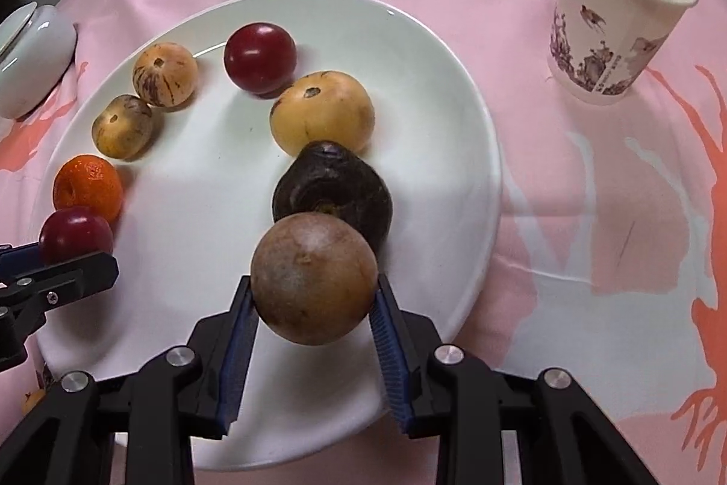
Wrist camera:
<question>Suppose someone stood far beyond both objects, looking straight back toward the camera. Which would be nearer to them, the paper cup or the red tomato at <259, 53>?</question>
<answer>The red tomato</answer>
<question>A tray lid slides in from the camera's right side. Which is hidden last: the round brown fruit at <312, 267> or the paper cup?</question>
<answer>The round brown fruit</answer>
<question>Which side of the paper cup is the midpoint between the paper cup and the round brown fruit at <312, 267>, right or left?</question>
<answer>Left</answer>
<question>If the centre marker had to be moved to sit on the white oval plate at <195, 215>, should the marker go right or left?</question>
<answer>Left</answer>
